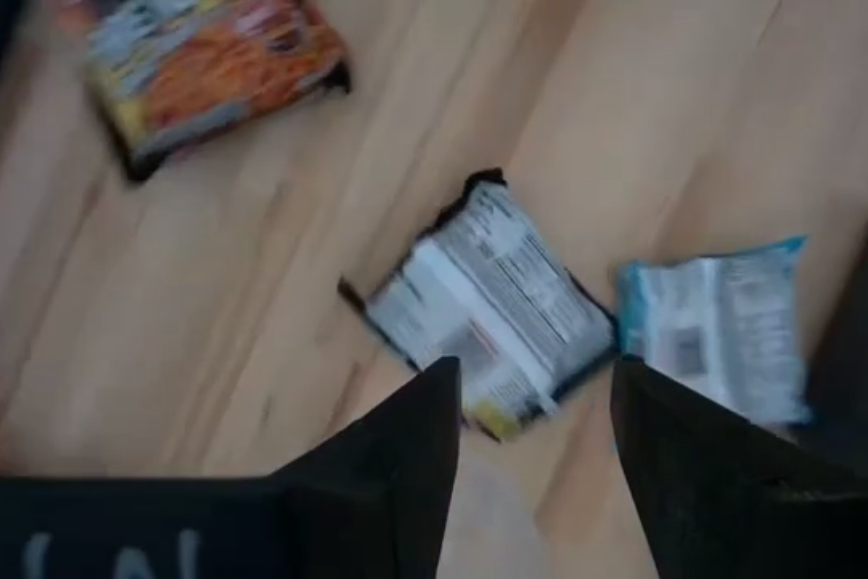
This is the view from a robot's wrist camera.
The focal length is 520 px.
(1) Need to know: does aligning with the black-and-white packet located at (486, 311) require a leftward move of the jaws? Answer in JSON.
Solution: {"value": true}
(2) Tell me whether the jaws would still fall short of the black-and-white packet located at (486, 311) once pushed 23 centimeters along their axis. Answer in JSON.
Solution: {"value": false}
